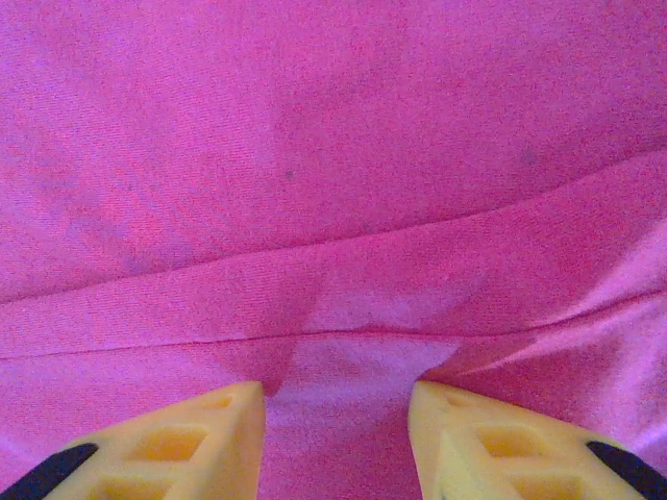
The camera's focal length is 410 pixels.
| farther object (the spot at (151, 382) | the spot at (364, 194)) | the spot at (151, 382) |
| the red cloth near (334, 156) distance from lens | 0.088 m |
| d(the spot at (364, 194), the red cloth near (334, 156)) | 0.010 m |
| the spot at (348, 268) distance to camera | 0.091 m |
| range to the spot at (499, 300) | 0.083 m |
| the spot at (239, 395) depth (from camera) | 0.082 m |
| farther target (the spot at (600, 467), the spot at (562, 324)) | the spot at (562, 324) |
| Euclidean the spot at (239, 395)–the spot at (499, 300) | 0.056 m |
